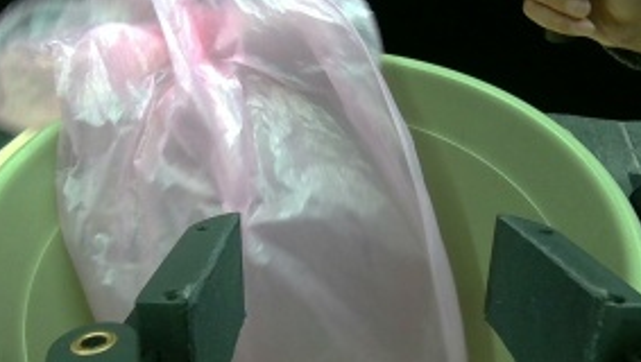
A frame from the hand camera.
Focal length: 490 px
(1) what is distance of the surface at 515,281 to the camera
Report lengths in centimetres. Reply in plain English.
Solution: The camera sees the surface at 515,281 at a depth of 9.4 cm.
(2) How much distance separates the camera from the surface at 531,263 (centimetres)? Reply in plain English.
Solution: The distance between the lens and the surface at 531,263 is 8.9 cm.
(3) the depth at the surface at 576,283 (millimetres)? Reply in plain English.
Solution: The camera sees the surface at 576,283 at a depth of 76 mm.
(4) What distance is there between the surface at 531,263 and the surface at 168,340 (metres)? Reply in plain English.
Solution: Taking depth into account, the surface at 531,263 and the surface at 168,340 are 0.064 m apart.
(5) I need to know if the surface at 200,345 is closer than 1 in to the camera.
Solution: No
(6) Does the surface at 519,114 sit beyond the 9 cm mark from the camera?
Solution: Yes
